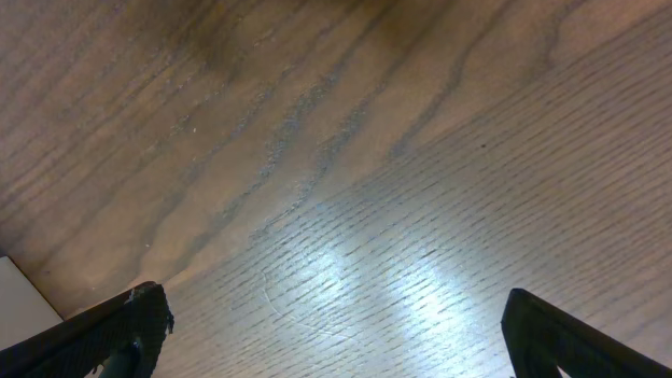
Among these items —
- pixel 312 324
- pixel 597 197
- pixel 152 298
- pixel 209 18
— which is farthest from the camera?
pixel 312 324

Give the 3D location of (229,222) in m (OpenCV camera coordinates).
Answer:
(-0.054, 0.017, 0.176)

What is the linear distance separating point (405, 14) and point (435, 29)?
0.54 inches

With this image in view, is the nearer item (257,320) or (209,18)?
(209,18)

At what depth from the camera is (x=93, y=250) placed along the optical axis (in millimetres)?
184

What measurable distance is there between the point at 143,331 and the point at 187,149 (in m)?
0.098

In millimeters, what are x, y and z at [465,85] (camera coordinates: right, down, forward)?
(56, -44, 150)

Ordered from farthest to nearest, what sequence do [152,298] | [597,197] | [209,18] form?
1. [597,197]
2. [209,18]
3. [152,298]

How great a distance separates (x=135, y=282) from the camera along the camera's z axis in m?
0.190

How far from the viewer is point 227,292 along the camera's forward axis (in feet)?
0.624

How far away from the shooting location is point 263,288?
0.189m

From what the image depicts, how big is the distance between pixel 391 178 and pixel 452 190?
30 millimetres

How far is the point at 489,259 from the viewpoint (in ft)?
0.584

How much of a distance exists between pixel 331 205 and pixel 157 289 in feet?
0.306

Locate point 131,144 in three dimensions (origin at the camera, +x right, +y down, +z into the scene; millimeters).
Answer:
(-97, -21, 163)

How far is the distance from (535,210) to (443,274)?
5.4cm

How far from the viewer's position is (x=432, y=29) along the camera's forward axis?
14.3cm

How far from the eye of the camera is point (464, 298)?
187mm

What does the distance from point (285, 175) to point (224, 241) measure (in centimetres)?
5.0

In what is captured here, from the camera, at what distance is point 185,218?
176mm

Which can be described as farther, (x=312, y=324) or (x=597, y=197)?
(x=312, y=324)

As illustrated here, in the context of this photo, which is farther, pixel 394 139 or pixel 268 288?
pixel 268 288

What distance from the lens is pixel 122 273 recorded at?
188 millimetres
